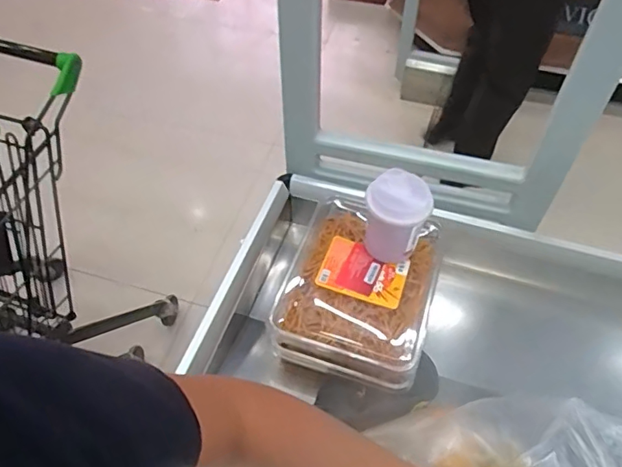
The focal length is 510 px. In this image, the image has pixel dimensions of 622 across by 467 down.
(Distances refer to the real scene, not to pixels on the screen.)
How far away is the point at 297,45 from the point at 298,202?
0.28 meters

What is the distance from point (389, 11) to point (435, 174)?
6.805ft

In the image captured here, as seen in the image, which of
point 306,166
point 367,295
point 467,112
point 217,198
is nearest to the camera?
point 367,295

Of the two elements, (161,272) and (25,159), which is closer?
(25,159)

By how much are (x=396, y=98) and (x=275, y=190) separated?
5.616 feet

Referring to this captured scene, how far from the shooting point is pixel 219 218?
2.10m

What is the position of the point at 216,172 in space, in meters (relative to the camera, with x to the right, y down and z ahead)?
(-0.392, -0.254, 2.112)

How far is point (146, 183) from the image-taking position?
2.02 m

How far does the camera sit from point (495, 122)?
74.32 inches

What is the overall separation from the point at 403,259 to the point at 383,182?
0.13 metres

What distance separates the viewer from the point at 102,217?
6.359 feet

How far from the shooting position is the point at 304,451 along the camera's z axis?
0.38 m

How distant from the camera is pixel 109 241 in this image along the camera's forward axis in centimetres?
195.1

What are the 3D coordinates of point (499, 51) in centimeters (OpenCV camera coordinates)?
(64.9, -62.4, 174.7)

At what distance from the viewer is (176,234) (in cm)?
204.6

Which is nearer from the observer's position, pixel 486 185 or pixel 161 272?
pixel 486 185

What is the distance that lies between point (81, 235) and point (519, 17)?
5.653ft

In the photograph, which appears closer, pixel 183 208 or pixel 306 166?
pixel 306 166

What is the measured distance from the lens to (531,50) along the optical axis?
5.607 ft

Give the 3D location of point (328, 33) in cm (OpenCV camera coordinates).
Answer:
(9.7, -109.0, 277.3)

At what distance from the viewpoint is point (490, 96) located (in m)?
1.84

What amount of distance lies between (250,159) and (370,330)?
159.0cm

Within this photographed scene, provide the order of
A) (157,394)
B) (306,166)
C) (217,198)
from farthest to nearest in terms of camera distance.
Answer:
(217,198) > (306,166) > (157,394)
